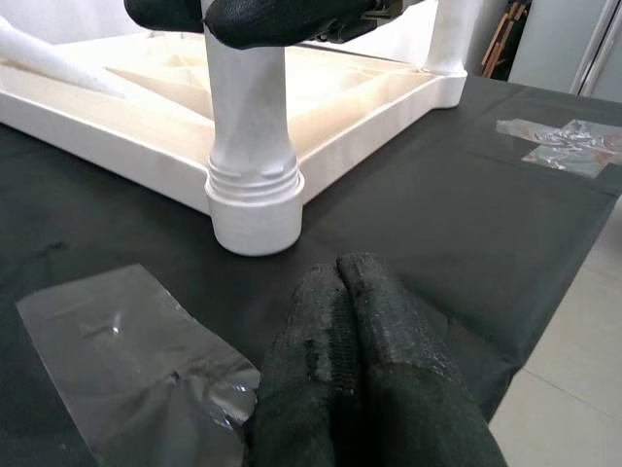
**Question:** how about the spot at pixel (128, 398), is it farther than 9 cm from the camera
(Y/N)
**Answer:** Y

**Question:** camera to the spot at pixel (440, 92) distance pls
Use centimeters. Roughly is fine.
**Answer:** About 47 cm from the camera.

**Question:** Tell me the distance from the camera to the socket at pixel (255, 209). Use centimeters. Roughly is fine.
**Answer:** Depth: 22 cm.

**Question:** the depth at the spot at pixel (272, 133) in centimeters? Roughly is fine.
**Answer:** I'd say 21 cm.

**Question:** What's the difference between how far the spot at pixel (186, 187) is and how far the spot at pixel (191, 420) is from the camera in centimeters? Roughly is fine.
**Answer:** It's 11 cm deeper.

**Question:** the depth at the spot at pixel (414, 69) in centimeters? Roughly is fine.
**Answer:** I'd say 47 cm.

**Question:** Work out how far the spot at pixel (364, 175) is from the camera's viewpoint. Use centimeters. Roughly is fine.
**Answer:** Estimated at 33 cm.

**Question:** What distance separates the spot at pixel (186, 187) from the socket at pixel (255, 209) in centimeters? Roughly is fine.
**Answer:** Somewhere around 7 cm.

